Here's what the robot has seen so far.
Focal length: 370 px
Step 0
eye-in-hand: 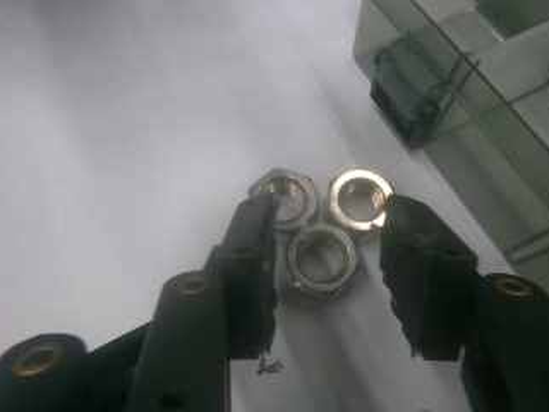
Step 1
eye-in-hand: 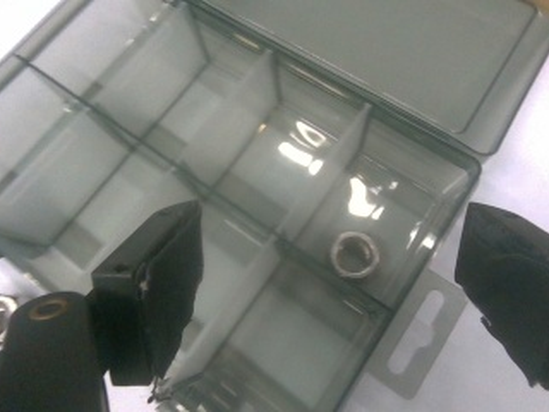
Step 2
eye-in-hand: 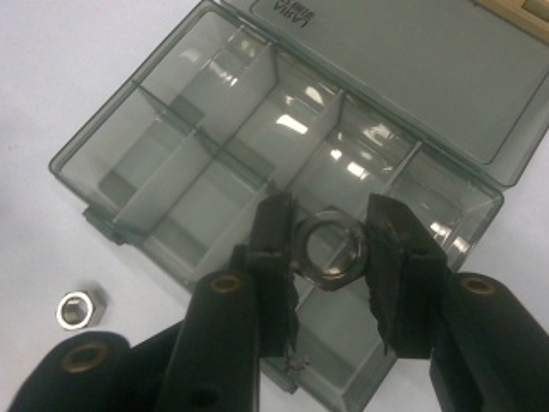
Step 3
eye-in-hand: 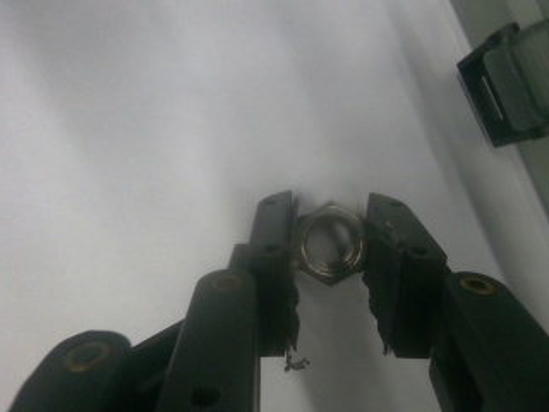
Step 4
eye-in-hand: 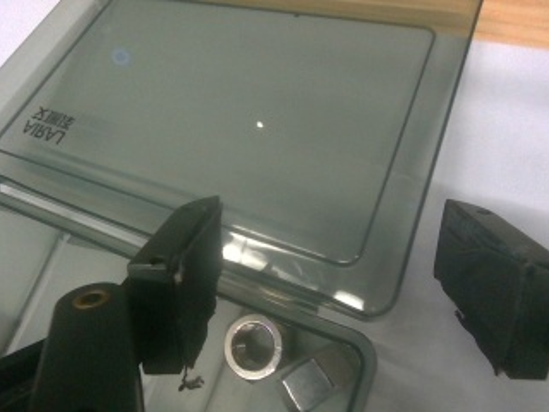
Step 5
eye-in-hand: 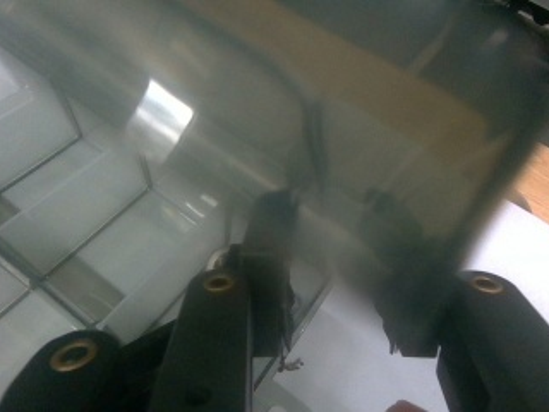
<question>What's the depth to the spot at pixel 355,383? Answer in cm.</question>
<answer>15.5 centimeters.</answer>
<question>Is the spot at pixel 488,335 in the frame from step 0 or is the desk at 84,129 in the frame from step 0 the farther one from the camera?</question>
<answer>The desk at 84,129 in the frame from step 0.</answer>
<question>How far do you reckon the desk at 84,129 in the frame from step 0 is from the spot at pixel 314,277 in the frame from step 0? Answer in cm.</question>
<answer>9.8 centimeters.</answer>
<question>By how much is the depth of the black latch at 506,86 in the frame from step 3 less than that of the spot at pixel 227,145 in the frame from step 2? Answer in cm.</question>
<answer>15.2 centimeters.</answer>
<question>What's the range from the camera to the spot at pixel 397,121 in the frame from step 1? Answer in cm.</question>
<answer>14.6 centimeters.</answer>
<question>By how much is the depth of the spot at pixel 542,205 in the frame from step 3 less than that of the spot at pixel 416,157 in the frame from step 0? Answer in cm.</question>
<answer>2.3 centimeters.</answer>
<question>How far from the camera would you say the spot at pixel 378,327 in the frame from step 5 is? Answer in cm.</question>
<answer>16.9 centimeters.</answer>
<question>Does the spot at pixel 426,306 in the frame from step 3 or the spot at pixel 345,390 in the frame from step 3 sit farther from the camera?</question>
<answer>The spot at pixel 345,390 in the frame from step 3.</answer>
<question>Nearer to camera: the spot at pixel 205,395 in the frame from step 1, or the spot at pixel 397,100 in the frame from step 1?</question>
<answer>The spot at pixel 205,395 in the frame from step 1.</answer>
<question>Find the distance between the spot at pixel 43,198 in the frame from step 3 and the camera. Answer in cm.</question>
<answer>11.2 centimeters.</answer>
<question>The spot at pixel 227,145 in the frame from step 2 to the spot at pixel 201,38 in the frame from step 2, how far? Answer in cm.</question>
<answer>6.5 centimeters.</answer>
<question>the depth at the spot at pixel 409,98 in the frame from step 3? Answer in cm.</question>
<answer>10.8 centimeters.</answer>
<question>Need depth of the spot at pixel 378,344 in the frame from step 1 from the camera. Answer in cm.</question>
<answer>11.8 centimeters.</answer>
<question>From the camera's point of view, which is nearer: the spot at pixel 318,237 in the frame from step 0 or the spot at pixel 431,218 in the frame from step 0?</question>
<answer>The spot at pixel 431,218 in the frame from step 0.</answer>
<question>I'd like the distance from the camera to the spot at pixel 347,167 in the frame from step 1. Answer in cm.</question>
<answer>17.8 centimeters.</answer>
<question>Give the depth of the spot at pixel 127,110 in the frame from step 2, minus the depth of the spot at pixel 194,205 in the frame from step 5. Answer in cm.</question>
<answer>3.1 centimeters.</answer>
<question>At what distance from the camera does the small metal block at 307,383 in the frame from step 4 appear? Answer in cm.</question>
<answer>10.9 centimeters.</answer>
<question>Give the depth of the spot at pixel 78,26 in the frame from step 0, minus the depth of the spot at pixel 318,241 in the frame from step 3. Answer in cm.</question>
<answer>5.8 centimeters.</answer>
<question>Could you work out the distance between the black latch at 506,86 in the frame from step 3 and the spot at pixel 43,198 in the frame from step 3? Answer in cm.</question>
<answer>12.8 centimeters.</answer>
